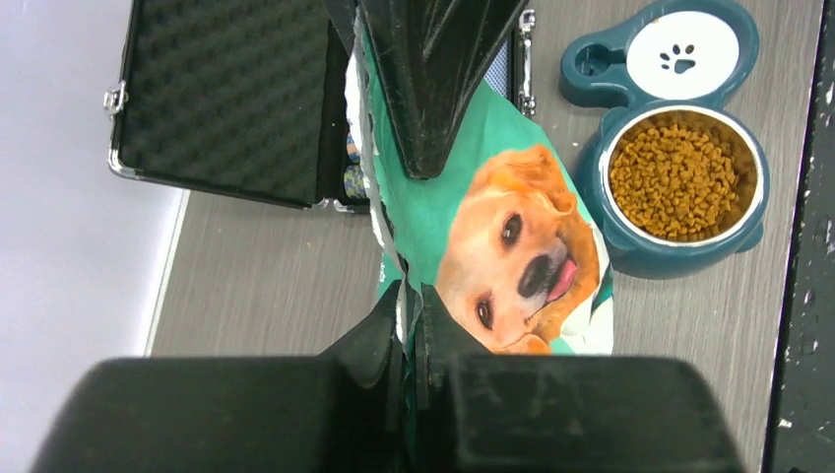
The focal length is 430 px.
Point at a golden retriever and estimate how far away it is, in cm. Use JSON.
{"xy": [520, 263], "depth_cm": 18.0}
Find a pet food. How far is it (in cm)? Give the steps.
Position in the image: (682, 174)
Edges: (672, 239), (692, 118)
Span in pixels = √((692 - 672)² + (239 - 118)²) = 123 px
Physical span ≈ 10.5 cm
Depth = focal length · physical span / span in pixels = 430 · 10.5 / 123 = 36.7 cm
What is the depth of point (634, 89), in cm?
39.7
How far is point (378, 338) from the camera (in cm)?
9.2
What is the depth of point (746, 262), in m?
0.38
